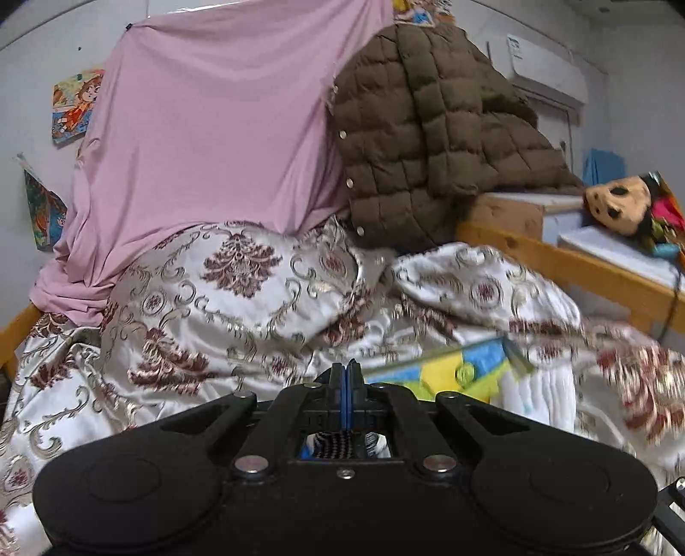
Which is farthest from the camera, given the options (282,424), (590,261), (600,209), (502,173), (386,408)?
(502,173)

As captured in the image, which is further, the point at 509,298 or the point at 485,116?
the point at 485,116

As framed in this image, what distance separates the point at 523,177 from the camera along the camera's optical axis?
683 mm

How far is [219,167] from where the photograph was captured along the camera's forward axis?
93.5cm

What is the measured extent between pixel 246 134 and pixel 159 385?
0.836m

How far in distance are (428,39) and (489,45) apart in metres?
0.962

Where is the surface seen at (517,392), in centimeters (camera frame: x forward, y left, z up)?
(34.8, -21.4, -12.4)

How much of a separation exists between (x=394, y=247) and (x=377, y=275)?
161 millimetres

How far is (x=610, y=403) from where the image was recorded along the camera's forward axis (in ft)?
0.979

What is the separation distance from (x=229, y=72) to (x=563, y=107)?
1.898 m

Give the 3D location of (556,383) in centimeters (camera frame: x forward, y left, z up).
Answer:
(31.1, -24.9, -10.7)

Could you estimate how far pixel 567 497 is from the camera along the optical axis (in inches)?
1.59

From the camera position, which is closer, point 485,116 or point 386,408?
point 386,408

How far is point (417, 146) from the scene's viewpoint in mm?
743

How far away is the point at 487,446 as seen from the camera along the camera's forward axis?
6.3cm

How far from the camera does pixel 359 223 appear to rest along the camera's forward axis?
0.895 meters

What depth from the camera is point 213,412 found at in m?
0.082

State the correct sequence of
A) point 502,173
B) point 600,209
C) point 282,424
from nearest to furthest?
point 282,424 < point 600,209 < point 502,173

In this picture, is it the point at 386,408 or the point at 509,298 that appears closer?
the point at 386,408

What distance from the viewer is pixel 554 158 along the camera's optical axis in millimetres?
699

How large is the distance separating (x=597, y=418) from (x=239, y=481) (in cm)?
45.8

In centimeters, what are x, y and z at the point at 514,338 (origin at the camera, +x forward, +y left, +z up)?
(47.2, -27.4, -7.3)

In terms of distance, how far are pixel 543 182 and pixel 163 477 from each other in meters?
0.903
